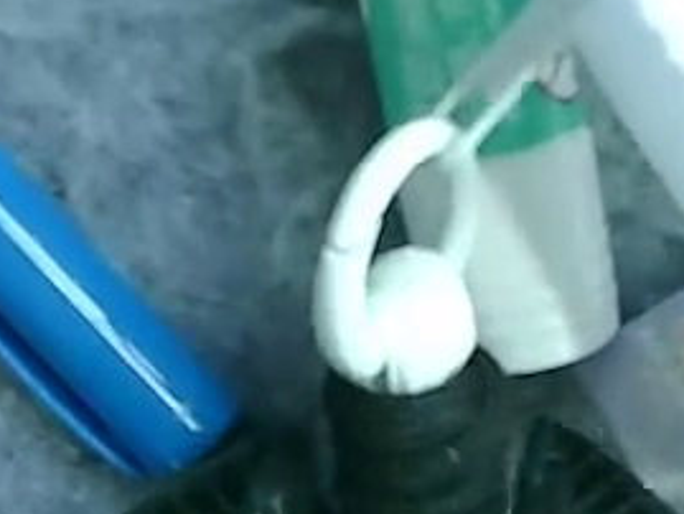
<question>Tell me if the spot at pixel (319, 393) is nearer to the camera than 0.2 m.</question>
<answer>Yes.</answer>
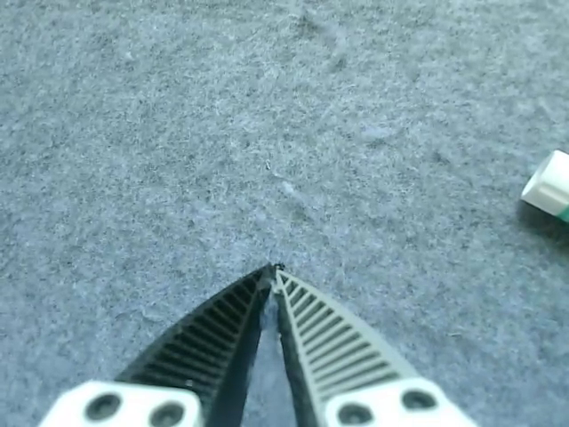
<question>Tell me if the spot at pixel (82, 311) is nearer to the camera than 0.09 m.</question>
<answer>No.</answer>
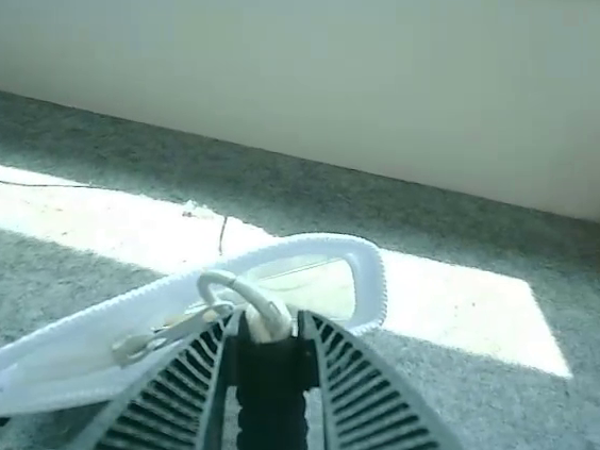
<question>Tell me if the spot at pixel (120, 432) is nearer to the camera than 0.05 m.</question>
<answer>No.</answer>
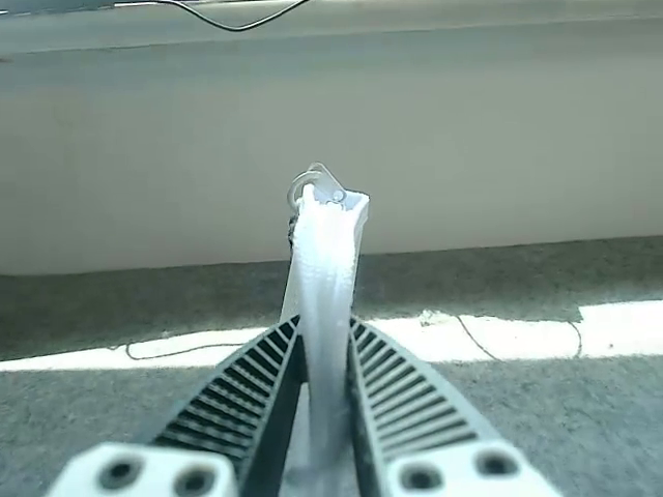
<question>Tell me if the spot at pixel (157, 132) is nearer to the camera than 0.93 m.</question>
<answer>Yes.</answer>
